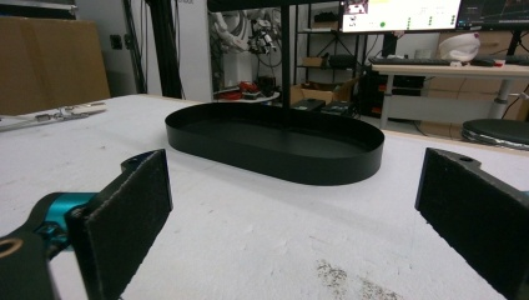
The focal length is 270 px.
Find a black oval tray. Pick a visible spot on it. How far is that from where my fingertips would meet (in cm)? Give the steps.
Where the fingertips would meet: at (285, 165), depth ≈ 11.2 cm
Black oval tray: at (275, 165), depth ≈ 27.3 cm
Ahead = object depth - fingertip depth = 27.3 - 11.2 = 16.1 cm
Right of the fingertips ≈ 0.2 cm
Down from the fingertips ≈ 1.0 cm
Straight-line distance = sqrt(ahead^2 + right^2 + down^2) = sqrt(16.1^2 + 0.2^2 + 1.0^2) = 16.1 cm
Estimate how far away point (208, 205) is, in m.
0.235
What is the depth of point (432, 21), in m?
1.411
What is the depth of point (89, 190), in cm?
25.9
